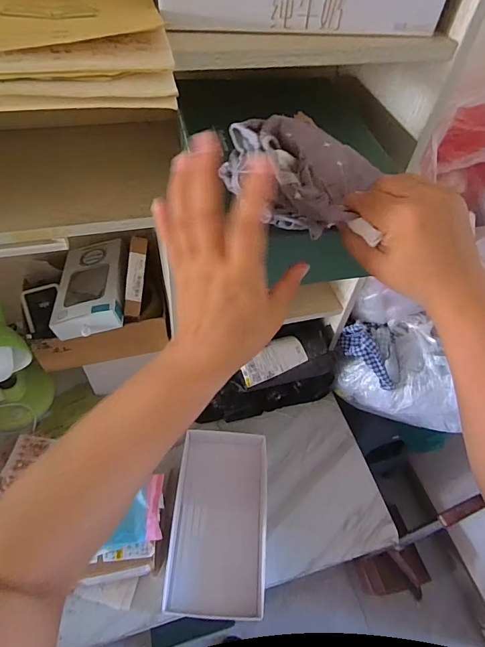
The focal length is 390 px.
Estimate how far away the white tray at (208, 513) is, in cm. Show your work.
Opposite edges: (222, 431), (209, 619)
True span ≈ 33.7 cm
Span in the image = √((222 - 209)² + (619 - 431)²) = 188 px
Distance = focal length × true span / span in the image = 390 × 33.7 / 188 = 69.9 cm
